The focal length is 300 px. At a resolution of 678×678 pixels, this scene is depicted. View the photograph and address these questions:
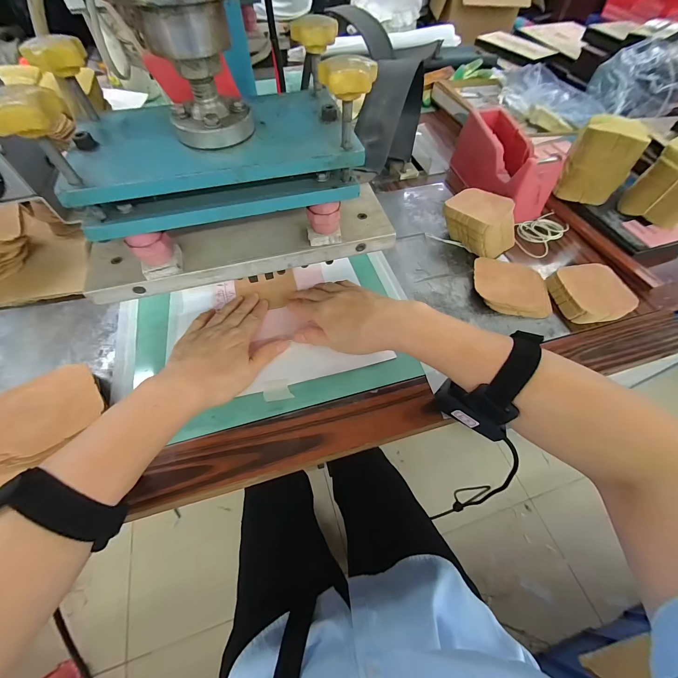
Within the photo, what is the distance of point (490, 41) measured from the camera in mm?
824

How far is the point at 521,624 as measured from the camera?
809mm

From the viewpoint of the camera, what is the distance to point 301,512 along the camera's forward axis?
548 mm

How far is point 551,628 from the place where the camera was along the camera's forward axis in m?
0.809

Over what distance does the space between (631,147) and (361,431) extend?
530mm

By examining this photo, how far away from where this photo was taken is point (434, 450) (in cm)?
101.1

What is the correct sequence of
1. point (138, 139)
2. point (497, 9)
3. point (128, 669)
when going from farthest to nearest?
point (497, 9), point (128, 669), point (138, 139)

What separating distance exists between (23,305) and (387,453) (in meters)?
0.974

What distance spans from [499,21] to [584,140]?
5.841ft

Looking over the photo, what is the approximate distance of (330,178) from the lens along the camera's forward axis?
263 millimetres

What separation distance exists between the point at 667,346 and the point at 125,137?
2.008 feet

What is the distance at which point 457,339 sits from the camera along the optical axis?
0.249 m

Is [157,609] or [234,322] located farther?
[157,609]

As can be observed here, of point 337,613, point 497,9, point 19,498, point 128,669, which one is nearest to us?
point 19,498

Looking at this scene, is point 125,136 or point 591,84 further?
point 591,84

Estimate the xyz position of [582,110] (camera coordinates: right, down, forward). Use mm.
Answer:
(496, -464, 613)

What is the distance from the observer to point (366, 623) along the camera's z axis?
1.200 ft

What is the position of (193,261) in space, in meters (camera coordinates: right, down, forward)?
(-0.142, -0.075, 0.293)

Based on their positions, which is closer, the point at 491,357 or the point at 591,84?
the point at 491,357

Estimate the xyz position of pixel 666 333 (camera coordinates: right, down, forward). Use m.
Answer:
(0.406, -0.007, 0.374)

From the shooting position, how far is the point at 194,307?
0.402m

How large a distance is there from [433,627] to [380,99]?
666 mm

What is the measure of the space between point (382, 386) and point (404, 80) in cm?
41.6
